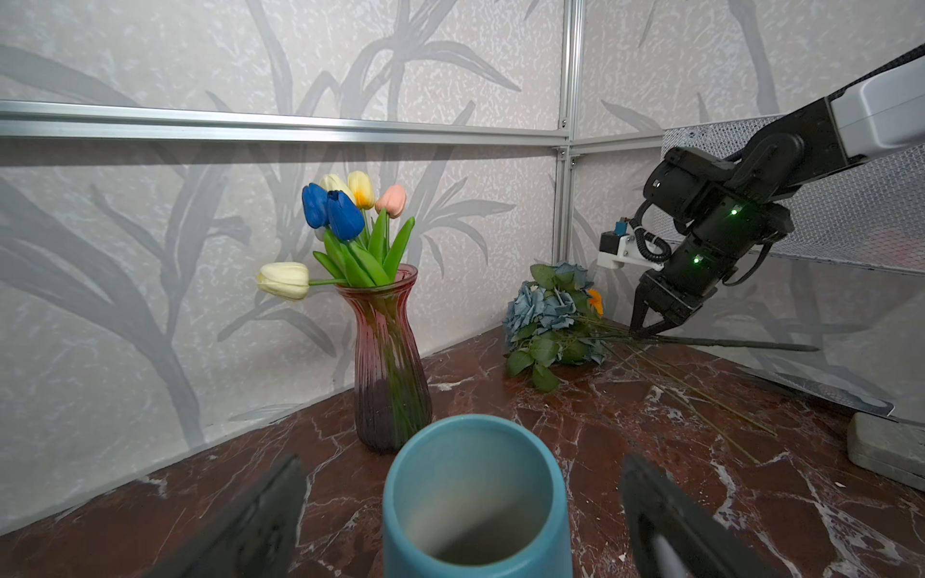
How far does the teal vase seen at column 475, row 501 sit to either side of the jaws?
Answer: Estimate: 0.7 centimeters to the right.
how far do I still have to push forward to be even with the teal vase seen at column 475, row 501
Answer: About 3.9 centimeters, forward only.
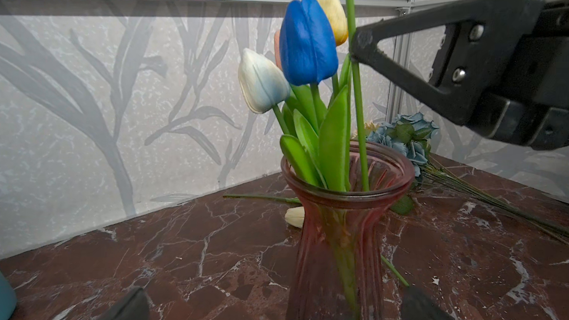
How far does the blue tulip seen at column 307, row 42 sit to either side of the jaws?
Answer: Estimate: 1.6 centimeters to the right.
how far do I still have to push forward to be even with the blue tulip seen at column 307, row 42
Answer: About 7.5 centimeters, forward only.
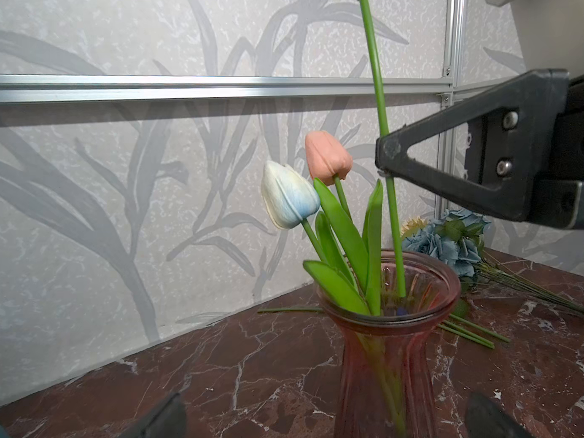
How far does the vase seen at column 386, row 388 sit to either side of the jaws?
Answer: Estimate: 4.3 centimeters to the right.
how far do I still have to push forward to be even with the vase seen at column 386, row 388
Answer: About 7.1 centimeters, forward only.
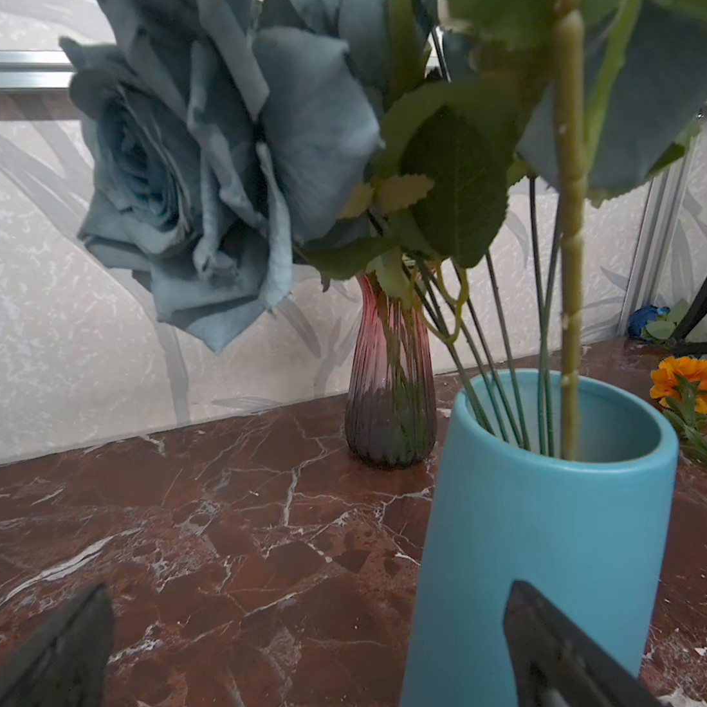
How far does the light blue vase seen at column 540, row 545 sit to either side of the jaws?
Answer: Estimate: 7.2 centimeters to the right.
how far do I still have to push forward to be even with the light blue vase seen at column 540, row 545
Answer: About 3.3 centimeters, forward only.
